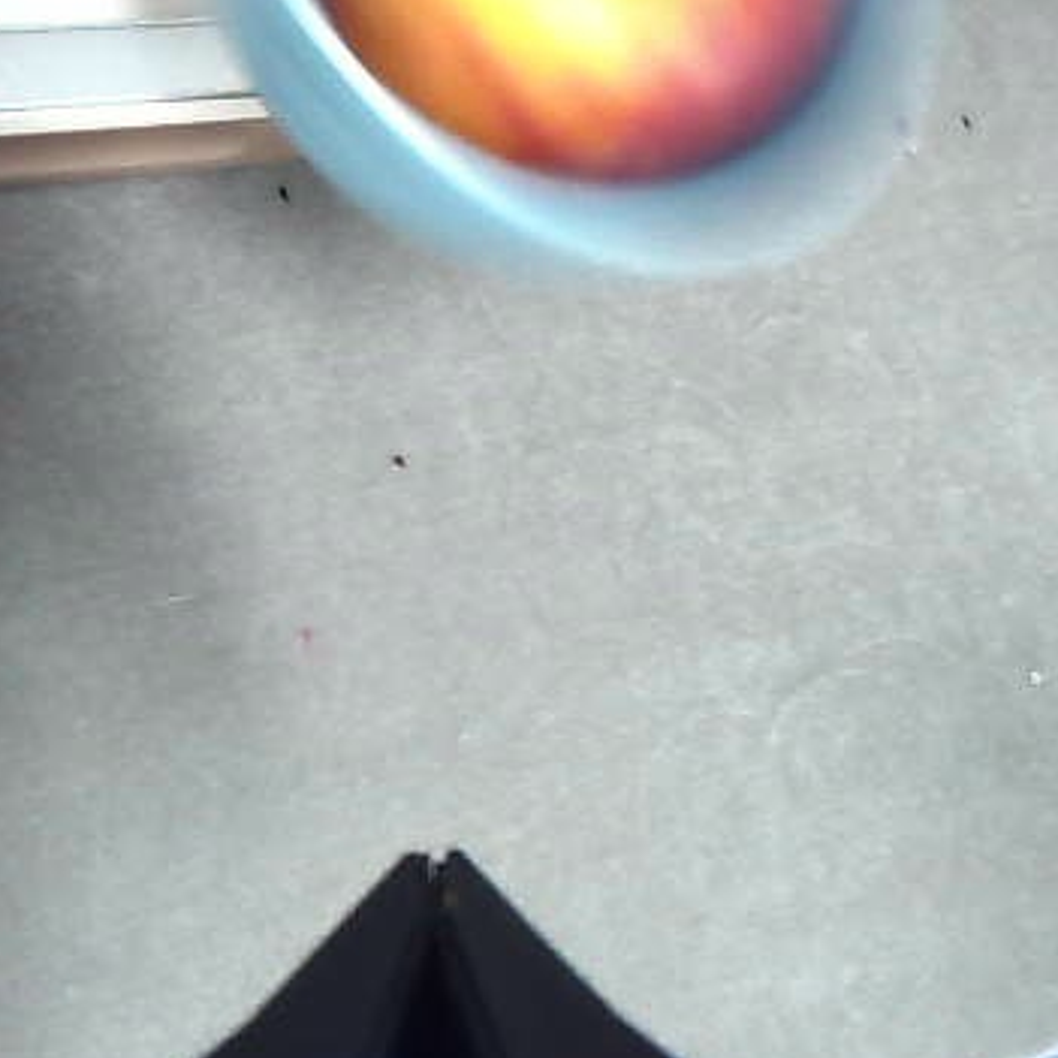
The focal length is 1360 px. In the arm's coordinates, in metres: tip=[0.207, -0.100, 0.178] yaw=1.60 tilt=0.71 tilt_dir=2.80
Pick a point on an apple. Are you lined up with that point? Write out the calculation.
Apple: at (607, 37)
Spot straight below the gripper: (198, 975)
Offset right in the picture ≈ 0.048 m
Offset up in the picture ≈ 0.153 m
Picture right, in the arm's axes = (cos(yaw), sin(yaw)) = (cos(1.60), sin(1.60)) = (-0.029, 1.000)
Picture up, in the arm's axes = (-sin(yaw), cos(yaw)) = (-1.000, -0.029)
Move = offset right · picture right + offset up · picture up = 0.048 · (-0.029, 1.000) + 0.153 · (-1.000, -0.029) = (-0.154, 0.044) m
Goal = tip + move = (0.207, -0.100) + (-0.154, 0.044) = (0.053, -0.056) m
Length of the move = √((-0.154)² + 0.044²) = 0.160 m
Lined up (within 0.02 m)? 0.160 ≥ 0.02, so no
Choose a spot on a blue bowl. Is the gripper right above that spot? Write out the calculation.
Blue bowl: at (776, 197)
Spot straight below the gripper: (198, 975)
Offset right in the picture ≈ 0.087 m
Offset up in the picture ≈ 0.137 m
Picture right, in the arm's axes = (cos(yaw), sin(yaw)) = (cos(1.60), sin(1.60)) = (-0.029, 1.000)
Picture up, in the arm's axes = (-sin(yaw), cos(yaw)) = (-1.000, -0.029)
Move = offset right · picture right + offset up · picture up = 0.087 · (-0.029, 1.000) + 0.137 · (-1.000, -0.029) = (-0.140, 0.083) m
Goal = tip + move = (0.207, -0.100) + (-0.140, 0.083) = (0.067, -0.017) m
Length of the move = √((-0.140)² + 0.083²) = 0.163 m
Lined up (within 0.02 m)? 0.163 ≥ 0.02, so no
